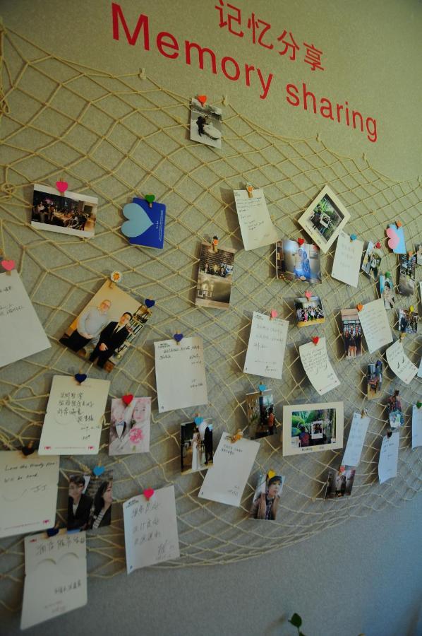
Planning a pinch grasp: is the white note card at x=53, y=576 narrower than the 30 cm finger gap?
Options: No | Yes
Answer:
Yes
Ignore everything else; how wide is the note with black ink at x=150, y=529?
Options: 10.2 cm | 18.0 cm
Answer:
10.2 cm
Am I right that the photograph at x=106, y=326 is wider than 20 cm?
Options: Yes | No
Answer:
No
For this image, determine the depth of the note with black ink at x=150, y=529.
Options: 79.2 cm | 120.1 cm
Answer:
79.2 cm
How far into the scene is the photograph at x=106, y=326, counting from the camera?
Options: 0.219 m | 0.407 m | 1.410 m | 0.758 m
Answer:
0.758 m
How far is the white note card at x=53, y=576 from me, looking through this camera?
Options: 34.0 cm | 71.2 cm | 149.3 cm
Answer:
71.2 cm
